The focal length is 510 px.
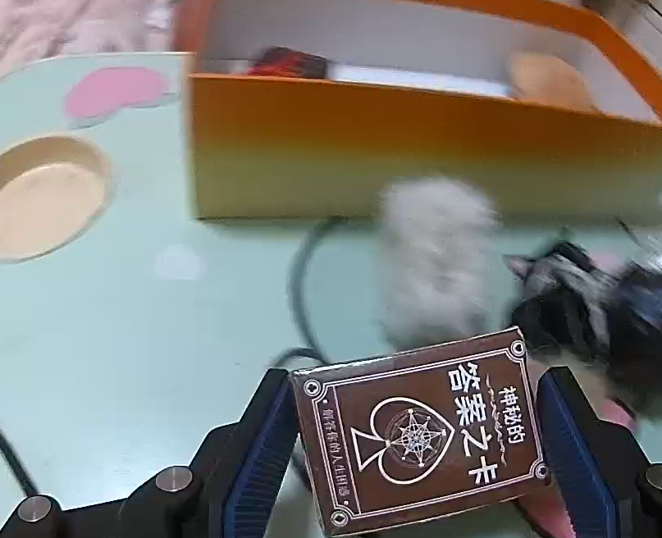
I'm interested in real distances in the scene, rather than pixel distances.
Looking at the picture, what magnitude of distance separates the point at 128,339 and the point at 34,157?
115 millimetres

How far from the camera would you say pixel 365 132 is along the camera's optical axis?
0.176 m

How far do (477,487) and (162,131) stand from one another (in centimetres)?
20.5

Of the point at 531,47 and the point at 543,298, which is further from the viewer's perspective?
the point at 531,47

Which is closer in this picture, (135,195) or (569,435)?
(569,435)

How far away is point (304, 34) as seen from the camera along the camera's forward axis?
25.2 centimetres

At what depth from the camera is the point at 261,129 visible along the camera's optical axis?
168 mm

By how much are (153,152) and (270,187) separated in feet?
0.225

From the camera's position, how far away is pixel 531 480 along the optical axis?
96 millimetres

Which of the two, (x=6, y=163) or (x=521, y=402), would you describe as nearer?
(x=521, y=402)

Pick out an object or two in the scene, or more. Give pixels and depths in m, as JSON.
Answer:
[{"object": "orange container", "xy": [418, 159], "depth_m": 0.194}, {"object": "brown card box", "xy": [418, 446], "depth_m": 0.099}, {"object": "tan plush", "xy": [549, 75], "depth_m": 0.275}, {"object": "mint table", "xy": [89, 348], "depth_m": 0.159}]

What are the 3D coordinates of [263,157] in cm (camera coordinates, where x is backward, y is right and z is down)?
(-17.9, -2.5, -3.9)

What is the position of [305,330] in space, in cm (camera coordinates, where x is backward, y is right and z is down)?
(-17.7, -0.9, 2.1)

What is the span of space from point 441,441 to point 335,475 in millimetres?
23

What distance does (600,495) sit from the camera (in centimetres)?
6.4

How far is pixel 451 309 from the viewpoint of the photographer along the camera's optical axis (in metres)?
0.166

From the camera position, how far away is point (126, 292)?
0.574 ft

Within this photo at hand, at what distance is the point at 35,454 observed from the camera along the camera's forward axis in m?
0.134
